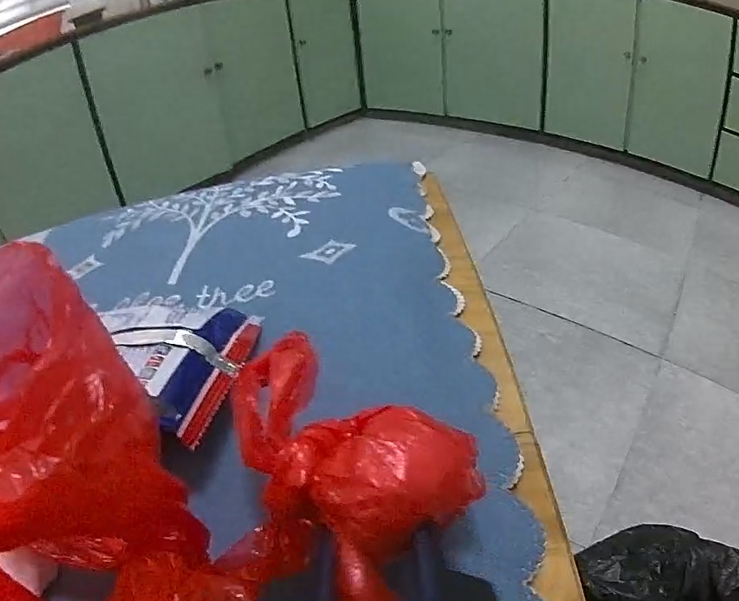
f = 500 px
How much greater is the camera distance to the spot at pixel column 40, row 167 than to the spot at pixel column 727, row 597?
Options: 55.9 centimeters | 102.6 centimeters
102.6 centimeters
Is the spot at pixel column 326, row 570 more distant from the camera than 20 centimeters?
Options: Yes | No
No
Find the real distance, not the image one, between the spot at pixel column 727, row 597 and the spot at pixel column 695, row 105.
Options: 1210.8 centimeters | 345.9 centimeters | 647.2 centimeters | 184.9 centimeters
184.9 centimeters
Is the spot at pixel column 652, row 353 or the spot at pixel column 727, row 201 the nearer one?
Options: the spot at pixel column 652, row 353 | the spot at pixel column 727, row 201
the spot at pixel column 652, row 353
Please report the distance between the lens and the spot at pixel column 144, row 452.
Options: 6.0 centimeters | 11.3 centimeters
11.3 centimeters
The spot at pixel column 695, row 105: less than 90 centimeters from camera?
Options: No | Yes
No
